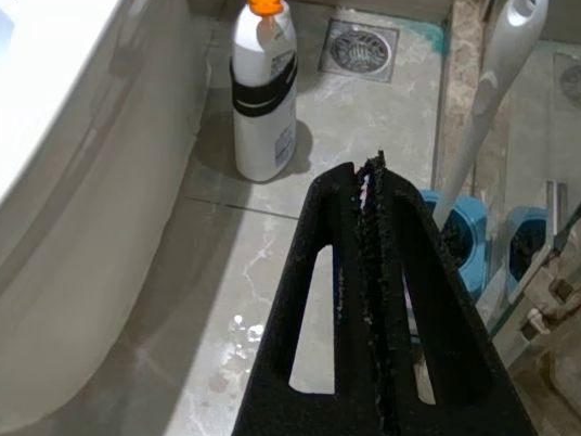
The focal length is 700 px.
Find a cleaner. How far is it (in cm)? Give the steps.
Pixel: (262, 85)
Edges: (231, 82), (296, 82)
Apparent size = 296 - 231 = 65 px
Actual size ≈ 6.9 cm
Distance from the camera = focal length · actual size / apparent size = 700 · 6.9 / 65 = 74.3 cm
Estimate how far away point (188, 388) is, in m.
0.723
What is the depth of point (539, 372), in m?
0.727
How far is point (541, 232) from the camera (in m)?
0.484
